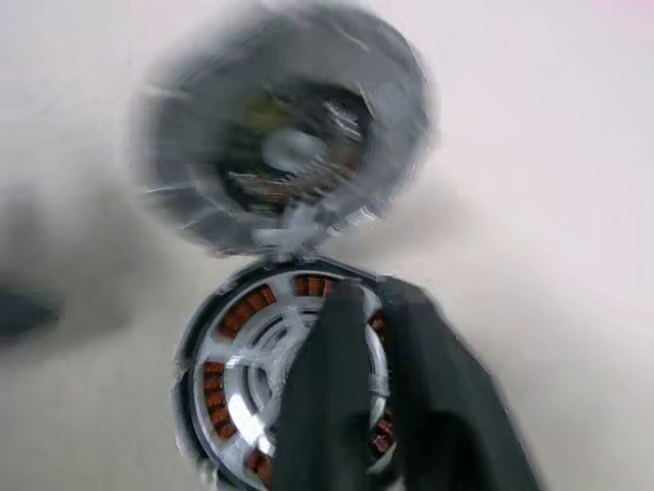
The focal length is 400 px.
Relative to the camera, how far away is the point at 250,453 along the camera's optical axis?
4.81 inches

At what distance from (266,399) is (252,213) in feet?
0.19

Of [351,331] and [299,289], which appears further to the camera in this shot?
[299,289]

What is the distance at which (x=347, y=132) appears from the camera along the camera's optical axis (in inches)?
5.06

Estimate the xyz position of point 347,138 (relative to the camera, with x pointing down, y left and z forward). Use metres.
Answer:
(-0.035, -0.007, 0.129)

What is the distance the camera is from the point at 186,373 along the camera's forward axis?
0.13 meters

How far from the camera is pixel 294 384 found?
0.07 metres

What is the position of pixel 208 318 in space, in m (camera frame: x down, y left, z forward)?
(0.023, 0.037, 0.130)

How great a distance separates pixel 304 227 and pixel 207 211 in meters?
0.03

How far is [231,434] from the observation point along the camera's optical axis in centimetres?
12.3

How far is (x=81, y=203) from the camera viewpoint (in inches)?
7.76

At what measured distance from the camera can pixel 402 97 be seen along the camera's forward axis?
0.393 feet

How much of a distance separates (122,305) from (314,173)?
0.10 m

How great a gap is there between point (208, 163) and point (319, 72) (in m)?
0.04

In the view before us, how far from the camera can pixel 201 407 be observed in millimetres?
124

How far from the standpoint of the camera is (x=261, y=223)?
0.13 meters

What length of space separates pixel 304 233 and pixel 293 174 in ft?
0.07

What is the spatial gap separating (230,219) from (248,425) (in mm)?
65

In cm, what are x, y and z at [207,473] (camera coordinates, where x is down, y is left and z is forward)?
(7.0, 3.6, 12.3)
